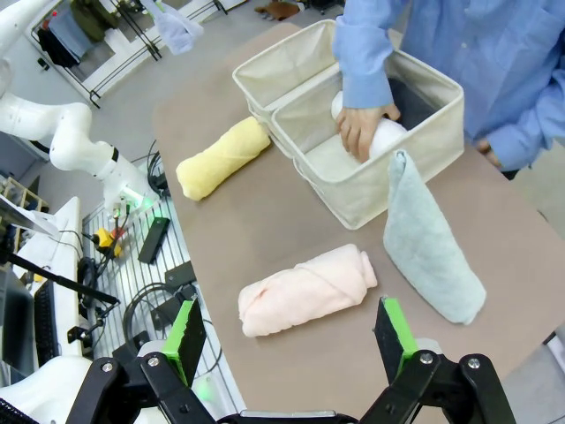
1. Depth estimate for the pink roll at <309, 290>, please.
Somewhere near 44.9 centimeters.
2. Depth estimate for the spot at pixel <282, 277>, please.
Somewhere near 47.5 centimeters.
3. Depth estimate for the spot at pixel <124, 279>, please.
Somewhere near 91.4 centimeters.
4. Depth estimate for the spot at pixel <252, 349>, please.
Somewhere near 51.5 centimeters.
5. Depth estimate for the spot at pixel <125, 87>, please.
Somewhere near 358.8 centimeters.
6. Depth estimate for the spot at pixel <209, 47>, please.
Somewhere near 316.4 centimeters.
